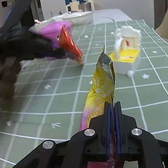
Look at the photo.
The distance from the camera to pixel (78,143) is 2.8 inches.
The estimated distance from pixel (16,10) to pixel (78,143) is 8.2 inches.
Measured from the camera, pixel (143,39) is 14.6 inches away.
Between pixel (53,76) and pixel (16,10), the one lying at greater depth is pixel (53,76).
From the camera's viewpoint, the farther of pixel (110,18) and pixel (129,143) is pixel (110,18).
